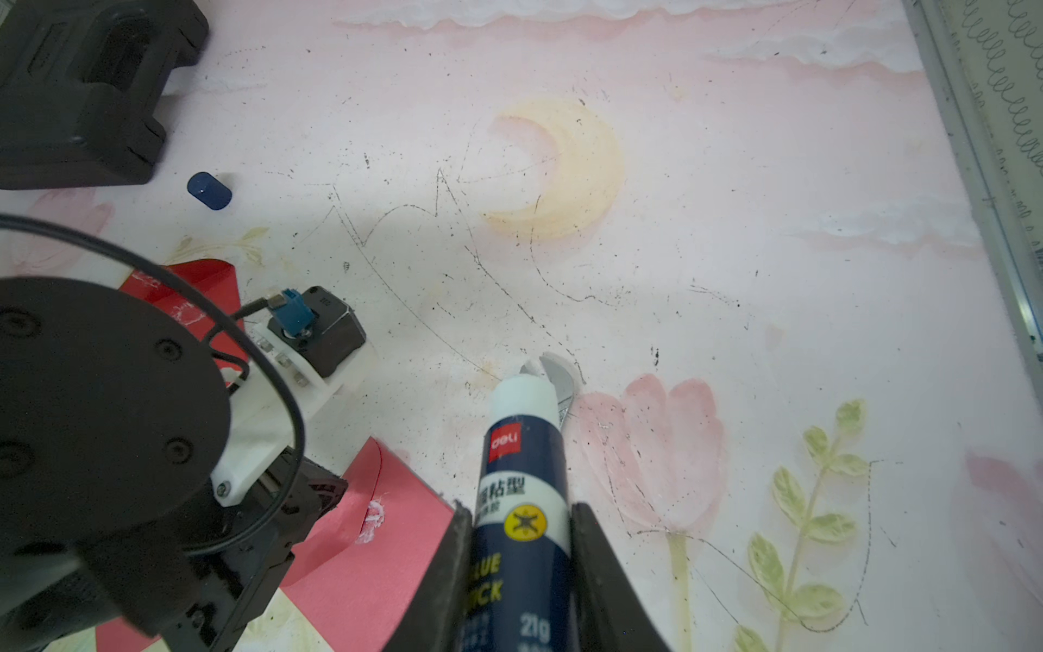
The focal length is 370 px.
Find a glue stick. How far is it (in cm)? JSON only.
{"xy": [519, 580], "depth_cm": 7.0}
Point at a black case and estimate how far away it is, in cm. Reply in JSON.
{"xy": [88, 55], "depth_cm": 36.7}
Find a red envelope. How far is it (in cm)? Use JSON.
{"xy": [353, 578], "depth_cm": 25.5}
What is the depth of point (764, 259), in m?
0.294
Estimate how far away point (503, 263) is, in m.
0.318
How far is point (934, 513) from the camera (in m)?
0.232
